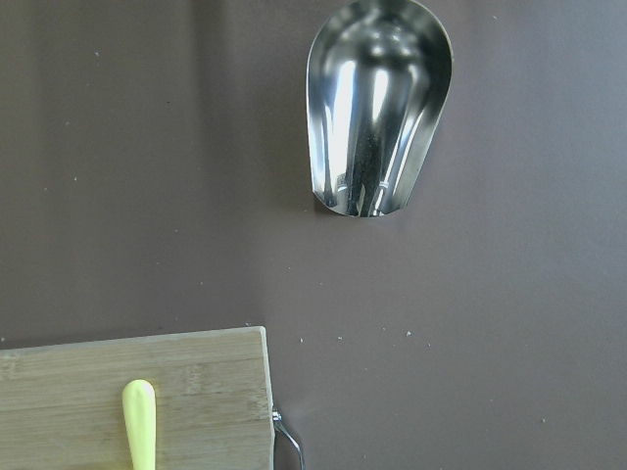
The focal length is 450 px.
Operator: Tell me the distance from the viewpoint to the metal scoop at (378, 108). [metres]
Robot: Roughly 0.321 metres.
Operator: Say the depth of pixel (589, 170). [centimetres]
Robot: It's 34.1 centimetres away.
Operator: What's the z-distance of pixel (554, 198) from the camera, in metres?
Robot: 0.341 metres or so.
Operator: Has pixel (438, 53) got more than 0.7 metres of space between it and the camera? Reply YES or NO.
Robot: NO
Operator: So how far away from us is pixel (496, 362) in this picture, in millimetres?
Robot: Pixel (496, 362) sits about 342 millimetres away.
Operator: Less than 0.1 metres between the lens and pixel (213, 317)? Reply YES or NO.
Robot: NO
